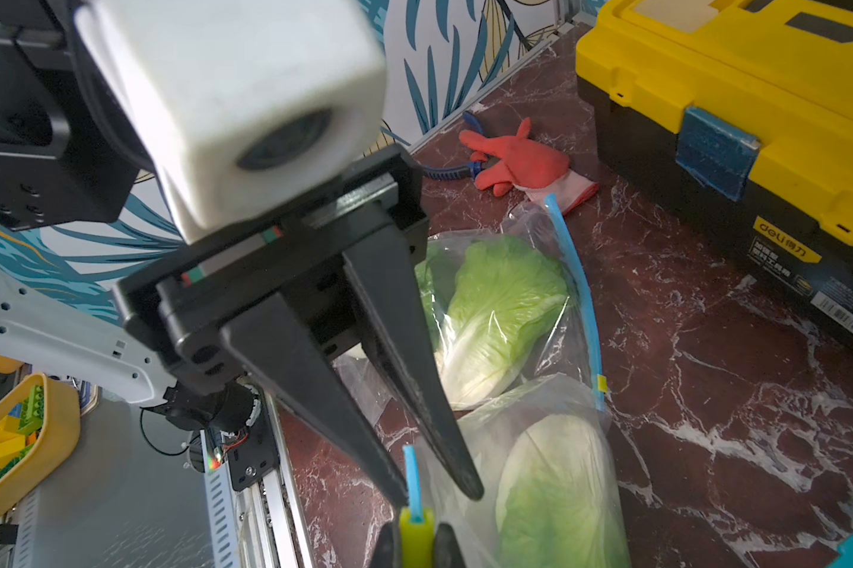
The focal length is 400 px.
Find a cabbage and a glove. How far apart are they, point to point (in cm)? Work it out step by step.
Cabbage: pixel (512, 293), depth ~ 39.7 cm
Glove: pixel (532, 169), depth ~ 53.3 cm
Gap in the image plane ~ 17.2 cm
Depth gap = 53.3 - 39.7 = 13.6 cm
Distance = sqrt(gap in the image plane**2 + depth gap**2) = sqrt(17.2**2 + 13.6**2) = 21.9 cm
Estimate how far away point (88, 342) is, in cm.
37.3
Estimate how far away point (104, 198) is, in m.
0.166
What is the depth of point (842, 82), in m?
0.264
